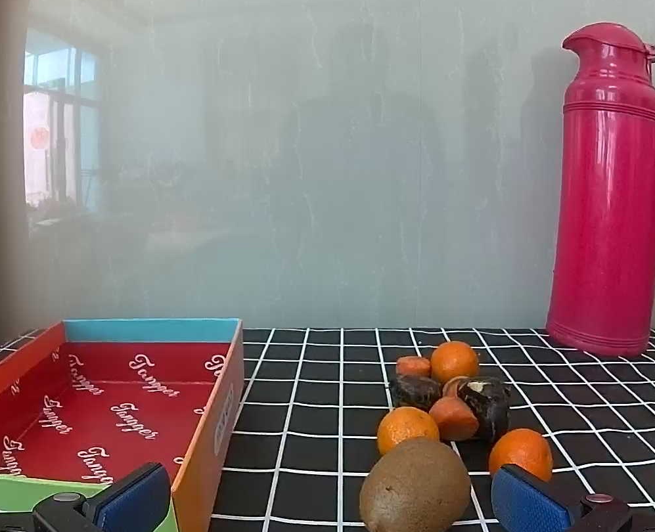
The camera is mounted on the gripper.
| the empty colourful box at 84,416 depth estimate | 337 millimeters |
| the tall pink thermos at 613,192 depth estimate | 471 millimeters |
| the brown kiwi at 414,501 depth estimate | 203 millimeters |
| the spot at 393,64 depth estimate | 562 millimeters |
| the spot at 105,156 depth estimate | 581 millimeters |
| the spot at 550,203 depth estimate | 583 millimeters |
